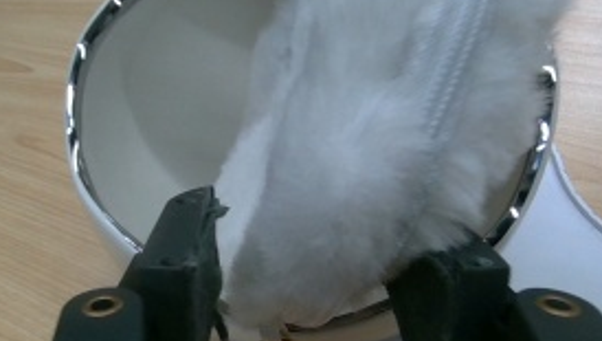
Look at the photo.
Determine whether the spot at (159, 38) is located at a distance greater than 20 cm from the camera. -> Nope
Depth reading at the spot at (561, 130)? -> About 22.4 cm
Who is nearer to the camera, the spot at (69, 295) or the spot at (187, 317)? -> The spot at (187, 317)
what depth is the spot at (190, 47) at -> About 13.8 cm
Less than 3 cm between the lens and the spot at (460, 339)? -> Nope
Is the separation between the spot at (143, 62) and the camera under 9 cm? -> Nope
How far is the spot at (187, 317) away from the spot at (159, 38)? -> About 9.0 cm
